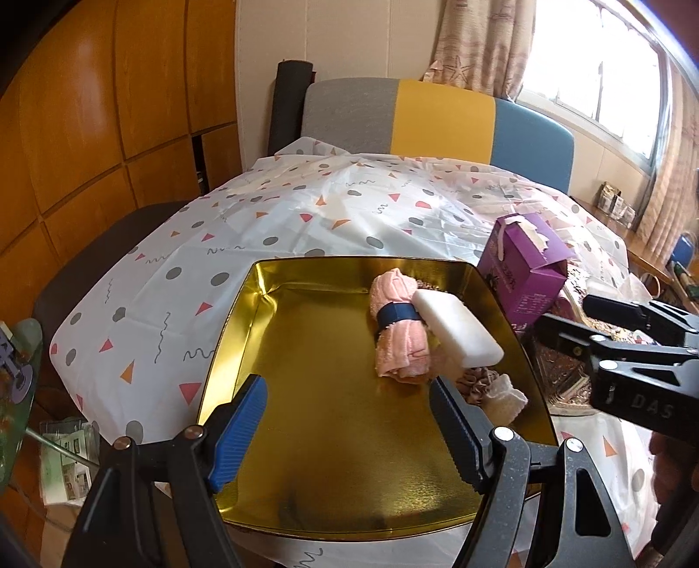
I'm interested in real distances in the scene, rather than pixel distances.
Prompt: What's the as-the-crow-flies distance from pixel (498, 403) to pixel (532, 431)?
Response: 4.9 cm

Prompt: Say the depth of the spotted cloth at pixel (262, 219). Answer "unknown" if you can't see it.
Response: 47.7 cm

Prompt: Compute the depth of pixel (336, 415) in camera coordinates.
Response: 22.4 cm

